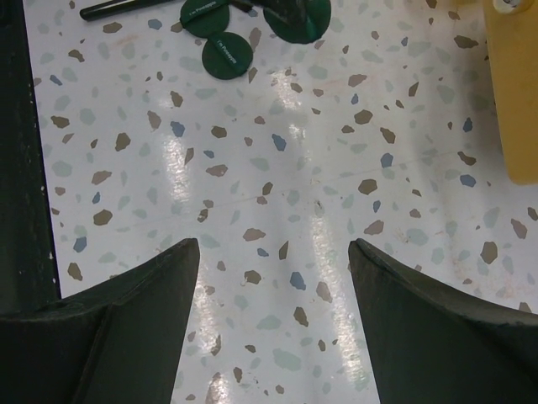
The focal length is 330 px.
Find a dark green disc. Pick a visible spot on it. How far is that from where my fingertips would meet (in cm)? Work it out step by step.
Where the fingertips would meet: at (272, 247), depth ≈ 14.9 cm
Dark green disc: at (227, 54), depth ≈ 33.3 cm
Ahead = object depth − fingertip depth = 33.3 − 14.9 = 18.4 cm
Right of the fingertips ≈ -4.7 cm
Down from the fingertips ≈ -17.2 cm
Distance = √(ahead² + right² + down²) = √(18.4² + (-4.7)² + (-17.2)²) = 25.6 cm
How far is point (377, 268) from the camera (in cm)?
10.8
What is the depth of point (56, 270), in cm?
31.0
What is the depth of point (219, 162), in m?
0.326
